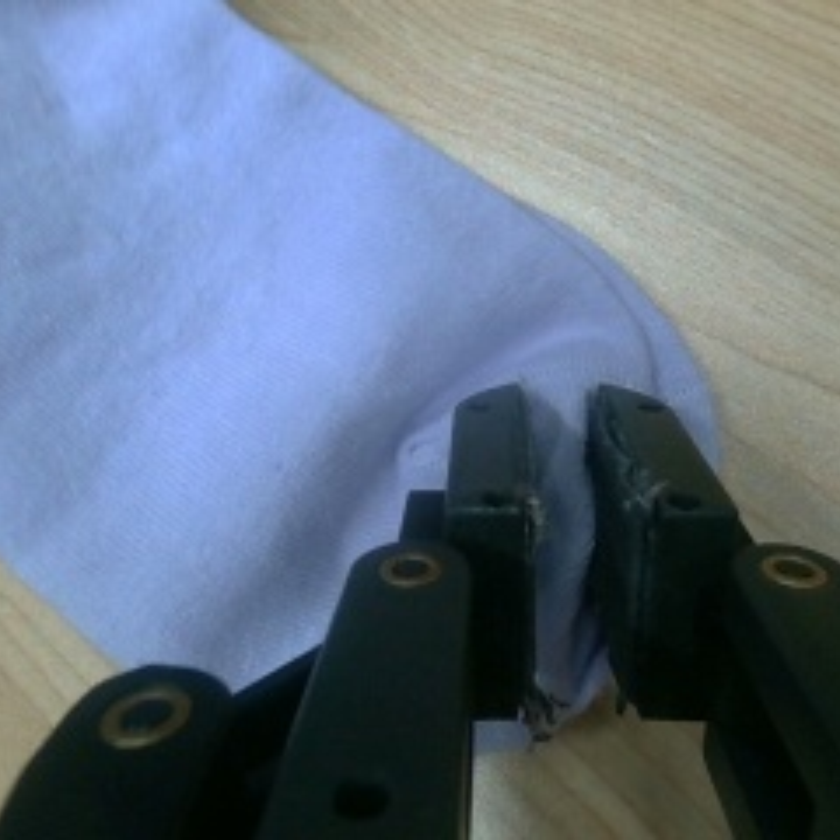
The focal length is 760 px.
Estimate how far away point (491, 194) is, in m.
0.122
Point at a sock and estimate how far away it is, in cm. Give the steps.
Pixel: (176, 316)
Edges: (23, 575), (337, 90)
Size in the image = √((337 − 23)² + (575 − 90)²) = 578 px
Actual size ≈ 9.3 cm
Depth = focal length × actual size ÷ size in the image = 760 × 9.3 ÷ 578 = 12.2 cm
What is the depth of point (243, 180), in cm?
12.6
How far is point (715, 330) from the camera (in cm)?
11.8
